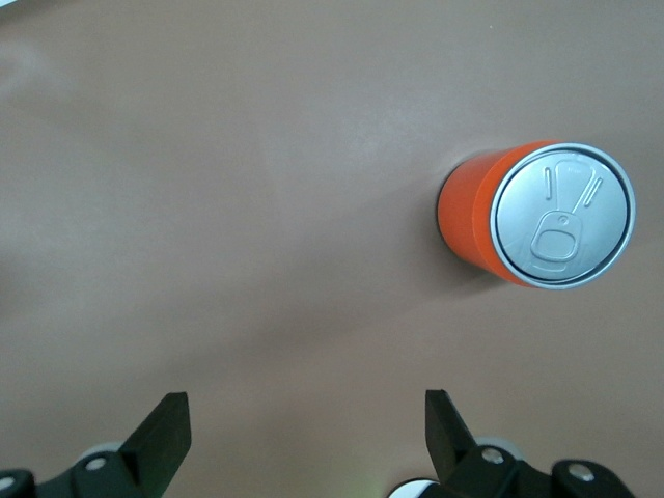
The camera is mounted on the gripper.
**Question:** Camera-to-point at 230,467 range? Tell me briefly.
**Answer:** I'd say 72.7 centimeters.

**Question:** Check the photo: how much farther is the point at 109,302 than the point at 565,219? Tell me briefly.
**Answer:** Estimated 22.6 centimeters.

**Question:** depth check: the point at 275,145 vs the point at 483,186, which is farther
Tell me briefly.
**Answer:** Farther: the point at 275,145

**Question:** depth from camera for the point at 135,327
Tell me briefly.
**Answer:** About 68.5 centimeters from the camera.

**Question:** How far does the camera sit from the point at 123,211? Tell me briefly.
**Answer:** 65.4 centimeters from the camera.

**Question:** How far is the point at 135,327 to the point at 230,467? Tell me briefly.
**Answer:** It's about 30.8 centimeters.

